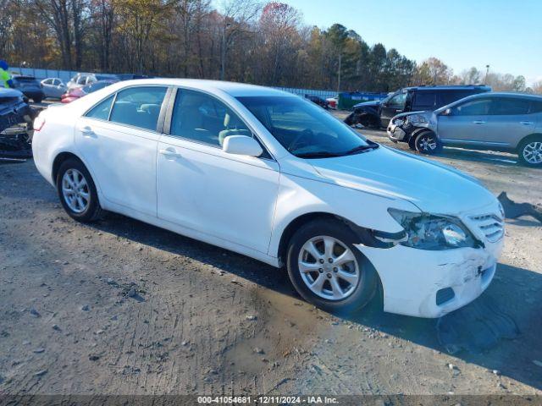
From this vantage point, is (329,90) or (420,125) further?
(329,90)

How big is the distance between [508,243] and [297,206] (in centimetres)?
329

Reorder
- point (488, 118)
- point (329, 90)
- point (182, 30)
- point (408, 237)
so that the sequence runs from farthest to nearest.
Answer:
1. point (329, 90)
2. point (182, 30)
3. point (488, 118)
4. point (408, 237)

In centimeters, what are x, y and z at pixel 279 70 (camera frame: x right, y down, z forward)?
(136, -2029, 6756)

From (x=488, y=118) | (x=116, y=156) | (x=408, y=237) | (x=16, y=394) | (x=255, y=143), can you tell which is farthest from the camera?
(x=488, y=118)

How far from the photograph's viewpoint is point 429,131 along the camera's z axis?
40.2 feet

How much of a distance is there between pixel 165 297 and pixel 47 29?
5965 centimetres

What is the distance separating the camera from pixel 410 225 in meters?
3.05

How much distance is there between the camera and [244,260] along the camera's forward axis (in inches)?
171

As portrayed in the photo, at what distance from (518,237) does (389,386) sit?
376cm

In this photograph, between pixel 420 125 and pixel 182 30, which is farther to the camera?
pixel 182 30

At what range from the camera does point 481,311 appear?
11.7 ft

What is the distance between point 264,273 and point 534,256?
308cm

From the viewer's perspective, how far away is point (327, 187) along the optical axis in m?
3.30

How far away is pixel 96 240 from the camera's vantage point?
183 inches

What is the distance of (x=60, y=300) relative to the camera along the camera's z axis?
3.44 metres

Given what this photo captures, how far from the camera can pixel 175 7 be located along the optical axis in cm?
4953

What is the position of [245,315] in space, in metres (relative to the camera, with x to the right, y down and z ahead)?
(-0.20, 0.86, 3.37)

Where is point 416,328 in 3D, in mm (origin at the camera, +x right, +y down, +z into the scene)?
(1104, 956, 3355)

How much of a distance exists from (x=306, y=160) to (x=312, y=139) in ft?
1.75

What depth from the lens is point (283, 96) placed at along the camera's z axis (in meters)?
4.57

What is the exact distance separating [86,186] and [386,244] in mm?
3385

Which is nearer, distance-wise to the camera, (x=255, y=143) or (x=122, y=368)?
(x=122, y=368)
